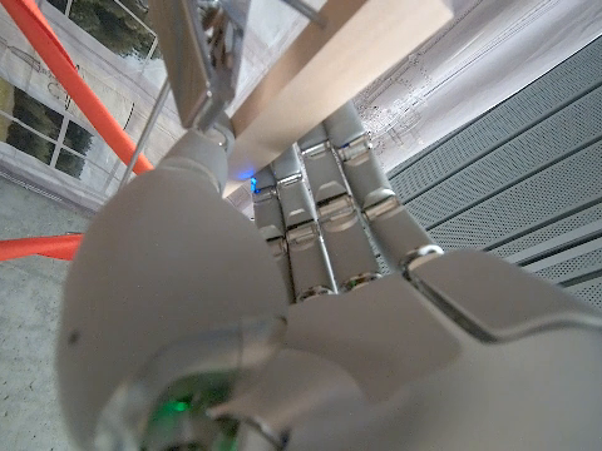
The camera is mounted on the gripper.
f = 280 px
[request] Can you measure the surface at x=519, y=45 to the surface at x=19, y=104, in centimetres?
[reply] ~96cm
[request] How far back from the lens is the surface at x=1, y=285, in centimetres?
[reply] ~58cm
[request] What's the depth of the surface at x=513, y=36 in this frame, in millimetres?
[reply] ~525mm
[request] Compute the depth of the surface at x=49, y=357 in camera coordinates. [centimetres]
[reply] ~59cm
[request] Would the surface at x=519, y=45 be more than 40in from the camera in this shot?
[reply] No
